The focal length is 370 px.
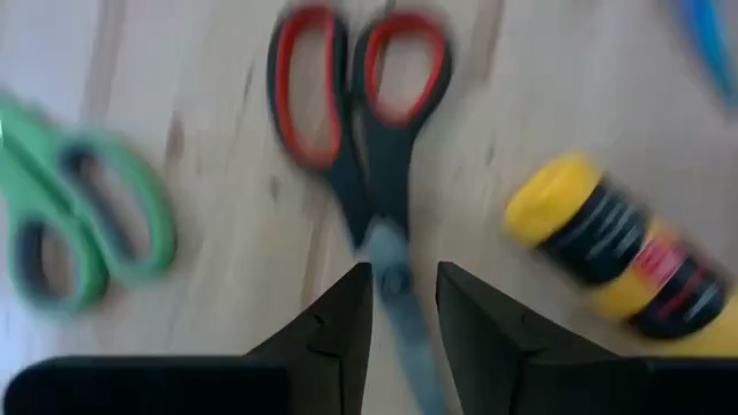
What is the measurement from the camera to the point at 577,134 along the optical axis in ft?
0.477

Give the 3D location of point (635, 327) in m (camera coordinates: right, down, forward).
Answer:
(0.085, 0.038, 0.119)

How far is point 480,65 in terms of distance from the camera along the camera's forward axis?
0.149 metres

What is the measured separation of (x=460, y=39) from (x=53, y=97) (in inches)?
7.10

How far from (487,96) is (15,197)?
0.658 feet

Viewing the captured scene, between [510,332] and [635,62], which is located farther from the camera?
[635,62]

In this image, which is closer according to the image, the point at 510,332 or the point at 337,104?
the point at 510,332

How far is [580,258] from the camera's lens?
11.6cm

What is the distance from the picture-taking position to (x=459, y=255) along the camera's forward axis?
149 millimetres

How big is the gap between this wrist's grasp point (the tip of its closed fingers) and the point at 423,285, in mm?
43

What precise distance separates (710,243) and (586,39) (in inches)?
3.60

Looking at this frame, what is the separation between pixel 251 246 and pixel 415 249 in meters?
0.068

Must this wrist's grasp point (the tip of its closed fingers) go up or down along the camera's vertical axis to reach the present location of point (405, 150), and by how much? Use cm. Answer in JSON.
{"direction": "up", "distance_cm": 4.2}

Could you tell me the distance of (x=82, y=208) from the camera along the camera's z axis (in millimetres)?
153

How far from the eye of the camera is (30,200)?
155mm

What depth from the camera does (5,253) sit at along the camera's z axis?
0.166m

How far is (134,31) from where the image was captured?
163 millimetres

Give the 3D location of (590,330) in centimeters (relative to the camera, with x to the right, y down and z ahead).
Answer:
(8.5, 4.6, 14.3)

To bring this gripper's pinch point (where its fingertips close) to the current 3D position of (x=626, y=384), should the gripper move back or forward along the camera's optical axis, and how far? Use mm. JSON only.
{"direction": "back", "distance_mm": 71}

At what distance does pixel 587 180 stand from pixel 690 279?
0.137ft

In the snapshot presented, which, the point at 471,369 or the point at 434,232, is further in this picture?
the point at 434,232

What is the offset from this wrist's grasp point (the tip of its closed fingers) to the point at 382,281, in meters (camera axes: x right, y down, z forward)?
(-0.006, 0.008, 0.036)

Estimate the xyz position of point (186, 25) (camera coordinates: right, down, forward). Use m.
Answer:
(-0.081, -0.080, 0.161)

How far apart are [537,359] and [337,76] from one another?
126 millimetres

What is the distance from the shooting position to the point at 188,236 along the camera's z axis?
159 mm
